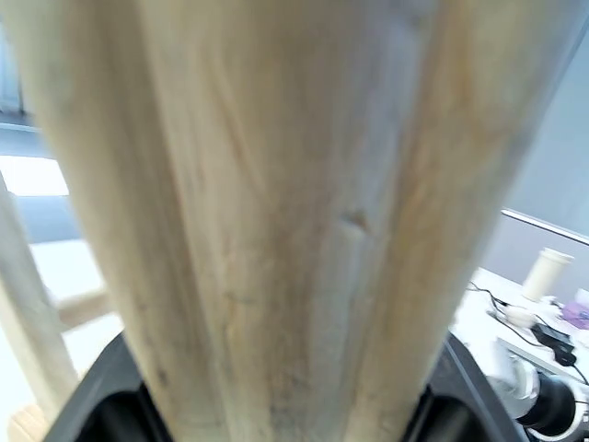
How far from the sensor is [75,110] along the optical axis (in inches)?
1.42

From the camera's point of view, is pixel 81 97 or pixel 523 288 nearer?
pixel 81 97

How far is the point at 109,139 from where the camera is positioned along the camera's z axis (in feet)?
0.12

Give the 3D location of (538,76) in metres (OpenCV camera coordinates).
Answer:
(0.031, -0.021, 0.035)

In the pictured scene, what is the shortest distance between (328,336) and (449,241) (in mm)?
25

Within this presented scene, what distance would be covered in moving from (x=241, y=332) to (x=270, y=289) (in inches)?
0.40

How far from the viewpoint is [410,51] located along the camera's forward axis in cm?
3.4

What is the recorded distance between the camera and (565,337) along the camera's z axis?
0.65 meters

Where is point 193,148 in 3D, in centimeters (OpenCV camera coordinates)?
(-1.4, -1.2, 3.8)

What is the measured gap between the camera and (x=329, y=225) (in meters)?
0.04

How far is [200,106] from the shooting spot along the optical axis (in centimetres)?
3.6

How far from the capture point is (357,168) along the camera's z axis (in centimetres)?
3.9

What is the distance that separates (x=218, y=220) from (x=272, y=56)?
0.02m

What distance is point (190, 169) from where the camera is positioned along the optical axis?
0.128 ft

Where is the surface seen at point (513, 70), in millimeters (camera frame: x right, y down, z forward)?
(27, -21, 35)

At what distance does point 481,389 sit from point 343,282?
0.127 ft

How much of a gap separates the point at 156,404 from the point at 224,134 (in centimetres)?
5.4

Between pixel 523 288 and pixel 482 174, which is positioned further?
pixel 523 288

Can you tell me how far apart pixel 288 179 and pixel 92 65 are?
0.03 meters

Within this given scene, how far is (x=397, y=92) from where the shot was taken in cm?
3.6

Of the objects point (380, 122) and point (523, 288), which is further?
point (523, 288)
